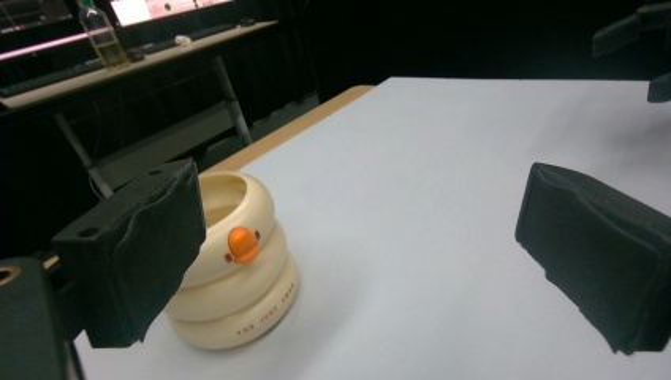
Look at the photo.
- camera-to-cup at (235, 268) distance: 0.210 m
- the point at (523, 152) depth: 0.381 m
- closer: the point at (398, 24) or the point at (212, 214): The point at (212, 214)
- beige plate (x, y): No beige plate in this image
